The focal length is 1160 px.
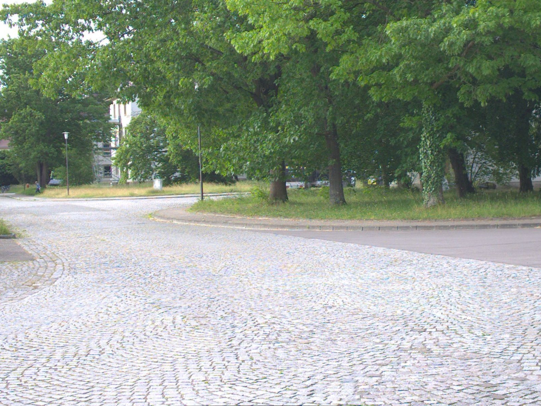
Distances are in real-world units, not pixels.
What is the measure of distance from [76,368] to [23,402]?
4.47ft

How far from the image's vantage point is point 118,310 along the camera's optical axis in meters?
13.4

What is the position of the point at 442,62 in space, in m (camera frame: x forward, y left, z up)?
(27.85, -4.12, 3.36)

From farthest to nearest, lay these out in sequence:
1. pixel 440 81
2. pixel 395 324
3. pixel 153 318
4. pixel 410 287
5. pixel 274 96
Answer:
pixel 274 96, pixel 440 81, pixel 410 287, pixel 153 318, pixel 395 324

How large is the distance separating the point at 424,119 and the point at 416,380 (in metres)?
25.1

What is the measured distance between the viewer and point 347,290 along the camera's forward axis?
14.6 m

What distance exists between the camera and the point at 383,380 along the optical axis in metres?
8.24

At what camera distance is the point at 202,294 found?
1480cm

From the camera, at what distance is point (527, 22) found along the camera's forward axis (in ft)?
87.2

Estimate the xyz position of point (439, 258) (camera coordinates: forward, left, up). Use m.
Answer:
(18.73, -2.73, -0.89)

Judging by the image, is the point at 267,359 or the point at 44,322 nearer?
the point at 267,359

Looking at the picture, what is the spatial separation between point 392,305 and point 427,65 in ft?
51.9

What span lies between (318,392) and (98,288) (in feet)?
29.8

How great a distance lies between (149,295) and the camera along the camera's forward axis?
49.4 feet

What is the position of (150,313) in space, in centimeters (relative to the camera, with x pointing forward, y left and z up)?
(1259, 130, -120)

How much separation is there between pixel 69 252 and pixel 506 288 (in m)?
12.7

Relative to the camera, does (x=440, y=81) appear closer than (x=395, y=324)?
No

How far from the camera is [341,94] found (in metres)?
35.7

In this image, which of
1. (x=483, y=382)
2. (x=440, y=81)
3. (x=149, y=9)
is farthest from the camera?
(x=149, y=9)

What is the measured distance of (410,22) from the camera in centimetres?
3118

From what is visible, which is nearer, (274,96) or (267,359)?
(267,359)

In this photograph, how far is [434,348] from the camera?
9539 mm

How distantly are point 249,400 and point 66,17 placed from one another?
38.0 meters
